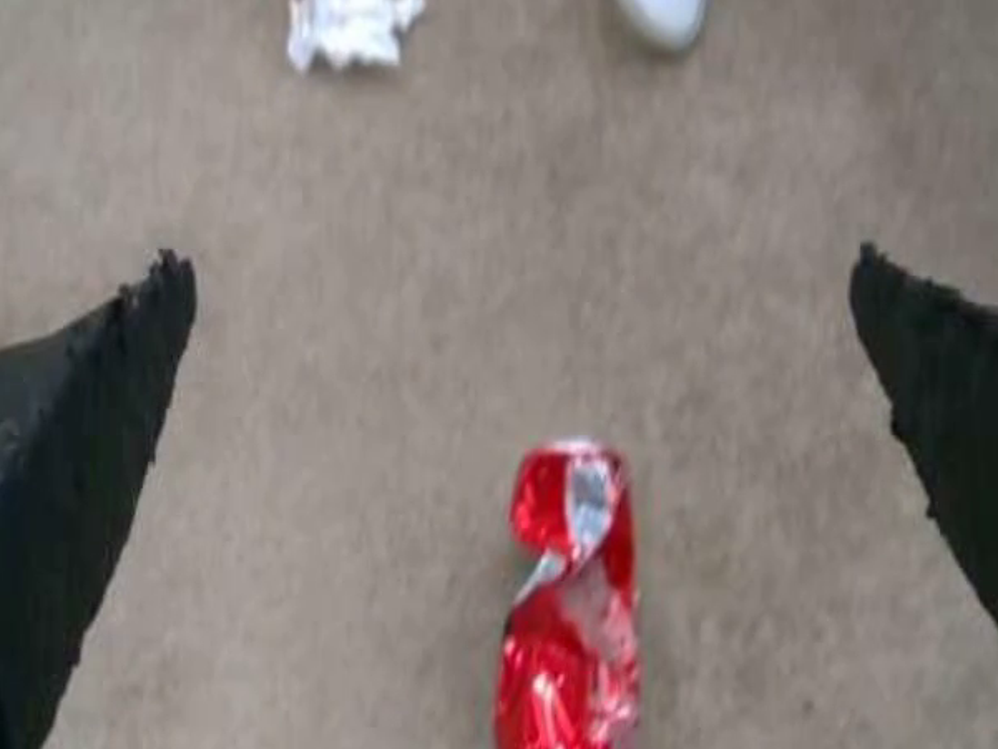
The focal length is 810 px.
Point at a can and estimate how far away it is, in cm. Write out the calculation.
Location: (570, 620)
Opposite edges: (508, 612), (637, 623)
Size in the image = √((637 − 508)² + (623 − 612)²) = 129 px
True size ≈ 5.8 cm
Distance = focal length × true size / size in the image = 810 × 5.8 / 129 = 36.4 cm
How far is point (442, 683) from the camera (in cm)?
39.3
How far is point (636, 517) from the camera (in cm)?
42.9
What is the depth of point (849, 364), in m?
0.470
